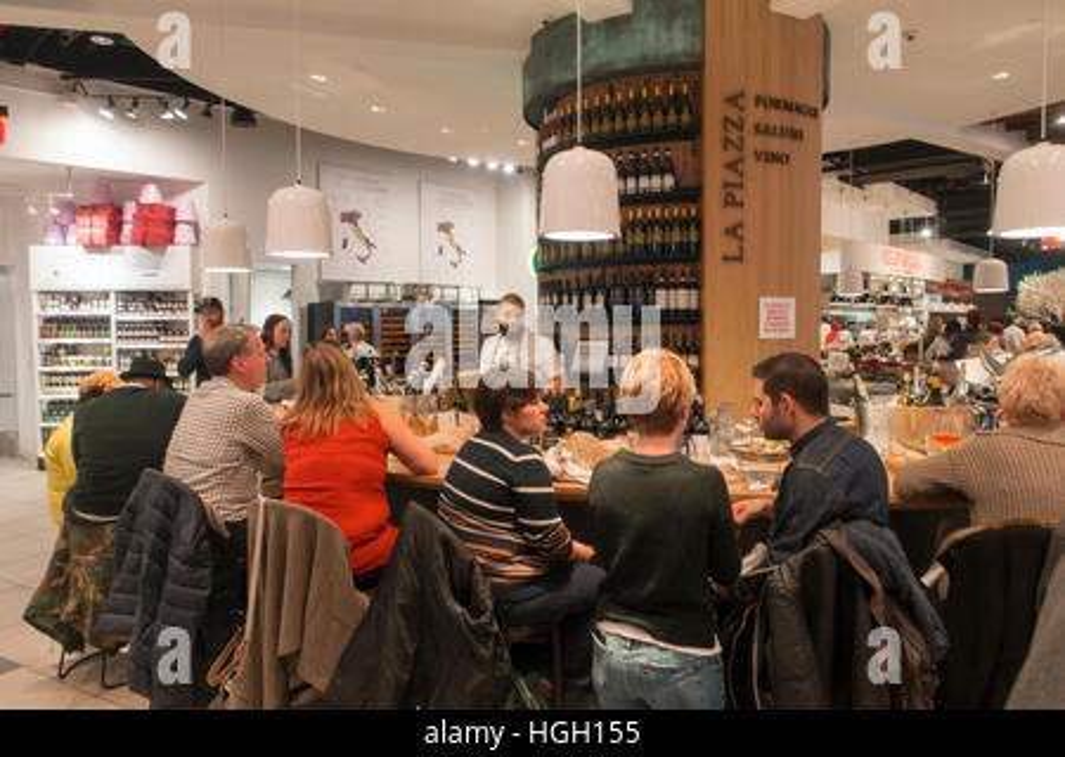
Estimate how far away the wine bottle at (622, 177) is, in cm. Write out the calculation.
Endpoints: (621, 151), (627, 194)
Real size ≈ 31.5 cm
Size in the image = sqrt((627 - 621)^2 + (194 - 151)^2) = 43 px
Focal length ≈ 710 px
Depth = focal length * real size / size in the image = 710 * 31.5 / 43 = 520.1 cm
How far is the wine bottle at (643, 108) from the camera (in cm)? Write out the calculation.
Endpoints: (643, 84), (644, 131)
Real size ≈ 33.1 cm
Size in the image = sqrt((644 - 643)^2 + (131 - 84)^2) = 47 px
Depth = focal length * real size / size in the image = 710 * 33.1 / 47 = 500.0 cm
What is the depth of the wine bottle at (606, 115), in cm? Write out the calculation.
Endpoints: (603, 91), (608, 138)
Real size ≈ 33.6 cm
Size in the image = sqrt((608 - 603)^2 + (138 - 91)^2) = 47 px
Depth = focal length * real size / size in the image = 710 * 33.6 / 47 = 507.6 cm
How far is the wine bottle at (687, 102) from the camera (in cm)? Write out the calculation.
Endpoints: (689, 81), (688, 130)
Real size ≈ 33.3 cm
Size in the image = sqrt((689 - 688)^2 + (130 - 81)^2) = 49 px
Depth = focal length * real size / size in the image = 710 * 33.3 / 49 = 482.5 cm
